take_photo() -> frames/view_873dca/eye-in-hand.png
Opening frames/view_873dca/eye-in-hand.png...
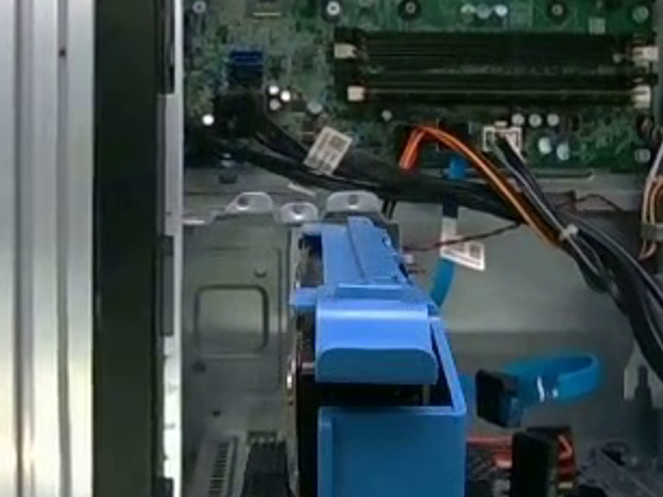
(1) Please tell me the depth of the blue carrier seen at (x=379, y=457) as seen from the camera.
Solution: 4.7 inches
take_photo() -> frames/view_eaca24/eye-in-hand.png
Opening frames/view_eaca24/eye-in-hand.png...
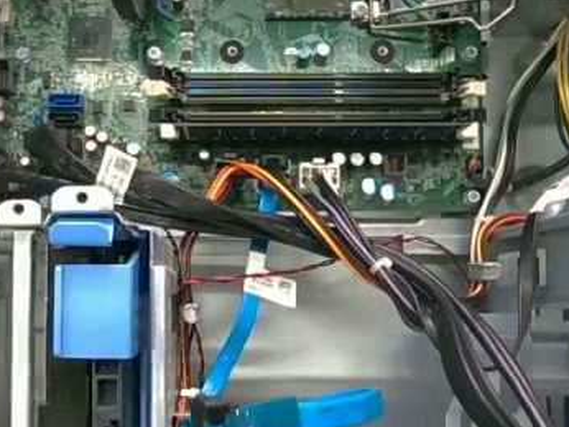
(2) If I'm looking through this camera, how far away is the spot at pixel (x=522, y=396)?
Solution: 9.0 inches
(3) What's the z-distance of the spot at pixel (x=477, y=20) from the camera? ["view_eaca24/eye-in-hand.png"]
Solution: 13.1 inches
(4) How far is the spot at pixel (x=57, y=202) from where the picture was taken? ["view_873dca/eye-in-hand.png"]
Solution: 17.1 inches
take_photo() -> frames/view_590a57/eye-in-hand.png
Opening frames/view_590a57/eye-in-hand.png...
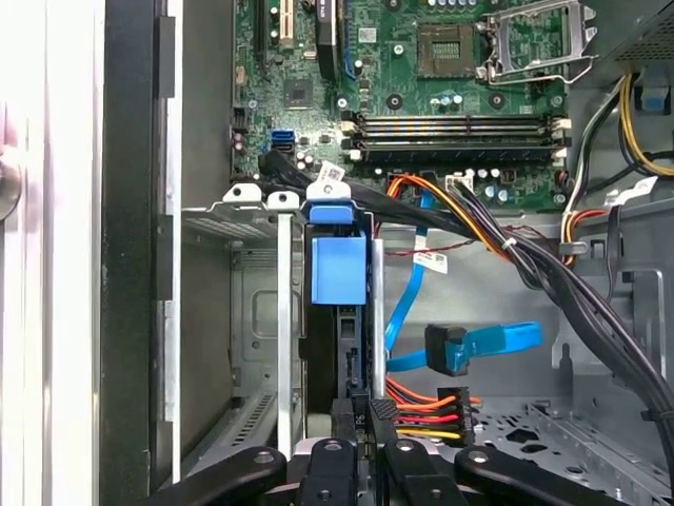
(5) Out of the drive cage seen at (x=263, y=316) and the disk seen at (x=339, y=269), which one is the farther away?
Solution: the drive cage
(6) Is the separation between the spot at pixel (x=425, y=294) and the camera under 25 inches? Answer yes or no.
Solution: yes
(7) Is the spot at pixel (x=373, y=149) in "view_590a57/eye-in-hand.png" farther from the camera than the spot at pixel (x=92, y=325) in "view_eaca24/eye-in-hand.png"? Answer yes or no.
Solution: yes
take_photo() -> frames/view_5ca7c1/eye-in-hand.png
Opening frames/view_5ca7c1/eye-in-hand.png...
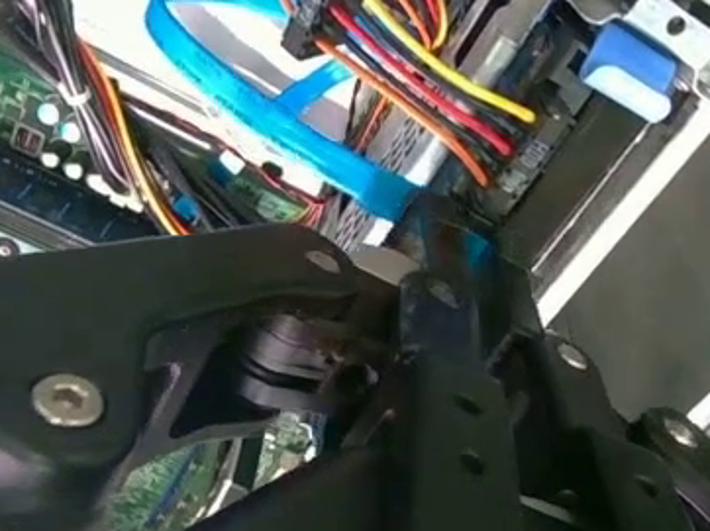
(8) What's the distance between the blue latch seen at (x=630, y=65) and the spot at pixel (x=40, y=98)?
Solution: 9.1 inches
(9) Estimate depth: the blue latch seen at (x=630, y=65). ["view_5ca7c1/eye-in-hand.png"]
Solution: 5.4 inches
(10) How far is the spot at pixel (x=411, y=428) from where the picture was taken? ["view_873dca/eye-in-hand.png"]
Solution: 4.6 inches
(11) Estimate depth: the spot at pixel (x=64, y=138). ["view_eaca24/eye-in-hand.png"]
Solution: 11.9 inches
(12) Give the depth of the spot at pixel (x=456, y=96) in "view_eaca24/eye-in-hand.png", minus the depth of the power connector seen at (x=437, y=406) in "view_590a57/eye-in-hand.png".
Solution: 6.0 inches
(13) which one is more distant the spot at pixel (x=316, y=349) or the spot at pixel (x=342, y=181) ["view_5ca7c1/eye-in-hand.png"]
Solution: the spot at pixel (x=342, y=181)
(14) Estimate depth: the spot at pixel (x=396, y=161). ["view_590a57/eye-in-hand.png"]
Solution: 11.7 inches
